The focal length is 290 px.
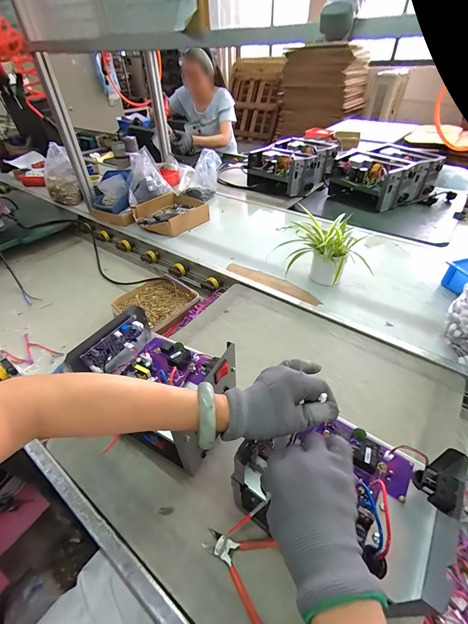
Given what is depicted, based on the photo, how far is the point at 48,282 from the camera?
1.084 metres

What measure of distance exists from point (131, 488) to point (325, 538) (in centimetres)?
36.0

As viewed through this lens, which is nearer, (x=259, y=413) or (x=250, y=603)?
(x=259, y=413)

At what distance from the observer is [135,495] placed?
0.466 m

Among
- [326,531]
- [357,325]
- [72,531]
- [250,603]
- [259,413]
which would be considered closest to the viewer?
[326,531]

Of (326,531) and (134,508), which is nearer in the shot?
(326,531)

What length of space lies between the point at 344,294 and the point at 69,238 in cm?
116.4

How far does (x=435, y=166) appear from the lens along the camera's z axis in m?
1.171

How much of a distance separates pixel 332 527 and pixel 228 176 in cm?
160.8

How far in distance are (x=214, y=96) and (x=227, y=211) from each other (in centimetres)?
90.4

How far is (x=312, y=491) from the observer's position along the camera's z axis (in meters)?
0.257

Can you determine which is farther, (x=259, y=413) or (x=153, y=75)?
(x=153, y=75)

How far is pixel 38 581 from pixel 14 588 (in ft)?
0.209

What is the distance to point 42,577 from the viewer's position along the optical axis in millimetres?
923

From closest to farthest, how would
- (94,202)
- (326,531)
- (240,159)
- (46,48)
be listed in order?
1. (326,531)
2. (46,48)
3. (94,202)
4. (240,159)

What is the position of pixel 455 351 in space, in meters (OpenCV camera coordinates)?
(0.486, 0.087, 0.629)

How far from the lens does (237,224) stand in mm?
1388

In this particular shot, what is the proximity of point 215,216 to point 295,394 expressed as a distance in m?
1.203

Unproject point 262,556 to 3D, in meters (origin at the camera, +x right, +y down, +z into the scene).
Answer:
(0.038, 0.333, 0.391)

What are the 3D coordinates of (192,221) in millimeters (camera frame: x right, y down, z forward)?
(-159, -349, 1107)

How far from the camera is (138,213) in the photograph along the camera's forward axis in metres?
1.193

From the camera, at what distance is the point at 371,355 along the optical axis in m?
0.650

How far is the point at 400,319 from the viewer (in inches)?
28.72
